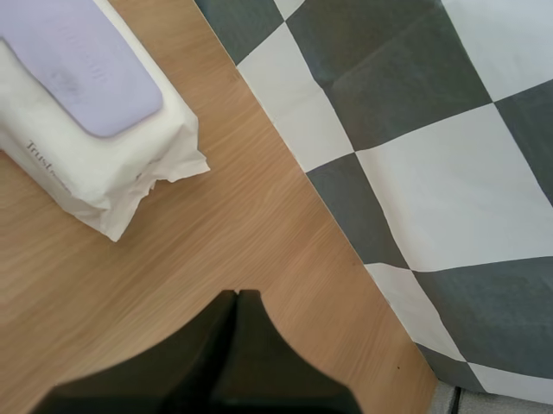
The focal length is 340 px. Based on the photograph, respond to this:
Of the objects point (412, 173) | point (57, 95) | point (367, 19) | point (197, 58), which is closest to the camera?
point (57, 95)

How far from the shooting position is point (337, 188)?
1.378ft

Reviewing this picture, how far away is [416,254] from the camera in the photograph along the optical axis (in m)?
0.378

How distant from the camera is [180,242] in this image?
31.5cm

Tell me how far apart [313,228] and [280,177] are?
7.7cm

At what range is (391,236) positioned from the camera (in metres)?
0.395

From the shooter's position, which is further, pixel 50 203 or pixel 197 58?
pixel 197 58

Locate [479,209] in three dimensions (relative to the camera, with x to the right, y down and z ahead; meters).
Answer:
(0.182, -0.001, 0.301)

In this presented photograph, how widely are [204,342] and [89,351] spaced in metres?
0.233

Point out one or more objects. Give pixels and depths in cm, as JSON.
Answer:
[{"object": "lid", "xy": [82, 70], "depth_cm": 21.8}]

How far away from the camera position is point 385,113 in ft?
0.997

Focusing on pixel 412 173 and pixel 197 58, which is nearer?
pixel 412 173

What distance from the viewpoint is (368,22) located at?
10.51 inches

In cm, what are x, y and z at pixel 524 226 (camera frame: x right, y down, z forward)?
(21.3, 1.4, 28.6)

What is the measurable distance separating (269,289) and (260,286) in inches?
0.48

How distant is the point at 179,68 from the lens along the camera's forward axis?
1.152 ft

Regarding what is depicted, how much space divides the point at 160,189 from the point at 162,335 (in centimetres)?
13.1

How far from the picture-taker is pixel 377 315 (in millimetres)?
468
